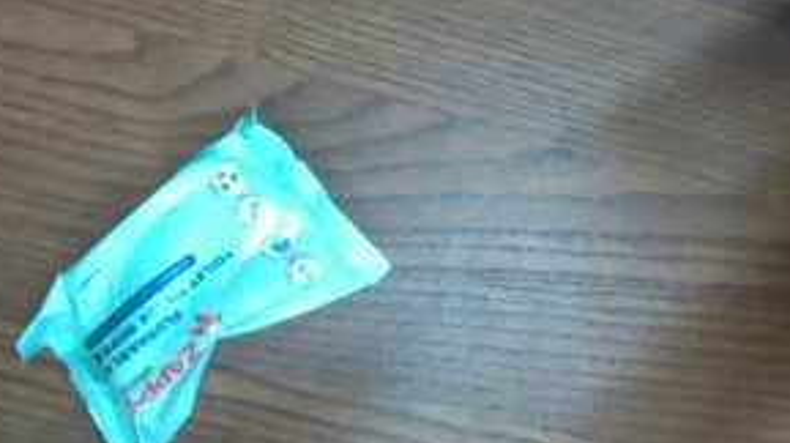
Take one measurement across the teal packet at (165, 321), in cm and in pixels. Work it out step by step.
Real span ≈ 11.8 cm
Edge pixels: (79, 395), (321, 189)
Span in pixels = √((321 − 79)² + (395 − 189)²) = 318 px
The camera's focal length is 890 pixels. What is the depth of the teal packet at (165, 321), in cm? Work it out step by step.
Depth = focal length × real span / span in pixels = 890 × 11.8 / 318 = 33.0 cm
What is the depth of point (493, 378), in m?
0.37
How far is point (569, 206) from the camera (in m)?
0.38
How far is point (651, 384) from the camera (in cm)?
37.8
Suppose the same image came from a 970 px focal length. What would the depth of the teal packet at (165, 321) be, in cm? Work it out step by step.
Depth = focal length × real span / span in pixels = 970 × 11.8 / 318 = 36.0 cm
